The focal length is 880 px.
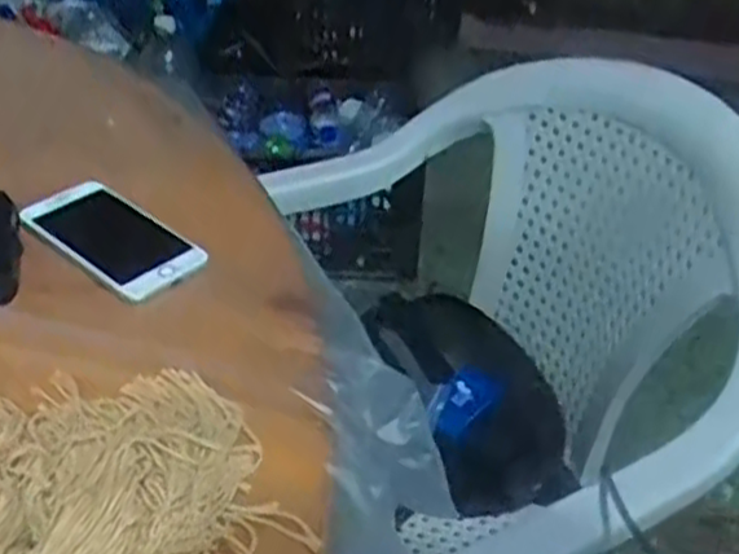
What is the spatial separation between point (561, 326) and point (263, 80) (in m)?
1.038

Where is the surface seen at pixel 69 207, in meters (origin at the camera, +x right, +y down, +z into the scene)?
(-0.206, -0.048, 0.604)

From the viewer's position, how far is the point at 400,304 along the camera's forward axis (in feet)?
3.333

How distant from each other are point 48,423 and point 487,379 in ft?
2.017

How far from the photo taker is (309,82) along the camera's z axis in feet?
5.244

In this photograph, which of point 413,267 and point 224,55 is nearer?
point 413,267

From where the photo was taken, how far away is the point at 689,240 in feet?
2.570

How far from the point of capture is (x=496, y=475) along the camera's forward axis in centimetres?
90.7

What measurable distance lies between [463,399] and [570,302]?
15.6 cm

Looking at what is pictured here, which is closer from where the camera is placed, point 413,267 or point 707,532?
point 707,532

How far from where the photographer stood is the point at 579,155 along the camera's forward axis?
0.858 meters

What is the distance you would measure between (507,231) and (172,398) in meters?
0.544

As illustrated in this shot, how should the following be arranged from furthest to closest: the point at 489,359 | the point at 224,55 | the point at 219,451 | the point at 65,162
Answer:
the point at 224,55 → the point at 489,359 → the point at 65,162 → the point at 219,451

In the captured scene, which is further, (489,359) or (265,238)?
(489,359)

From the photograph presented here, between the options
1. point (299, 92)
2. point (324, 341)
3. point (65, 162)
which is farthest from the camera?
point (299, 92)

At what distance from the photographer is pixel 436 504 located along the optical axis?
0.528 metres

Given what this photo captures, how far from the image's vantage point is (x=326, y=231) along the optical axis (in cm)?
161.2

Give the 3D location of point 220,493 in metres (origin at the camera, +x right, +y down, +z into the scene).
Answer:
(-0.071, 0.103, 0.420)

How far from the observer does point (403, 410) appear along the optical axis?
0.520 meters

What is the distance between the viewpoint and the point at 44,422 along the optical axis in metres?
0.447

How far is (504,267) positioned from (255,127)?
0.849 metres

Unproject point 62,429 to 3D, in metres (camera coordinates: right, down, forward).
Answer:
(-0.155, 0.077, 0.443)

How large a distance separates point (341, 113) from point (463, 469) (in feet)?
2.742
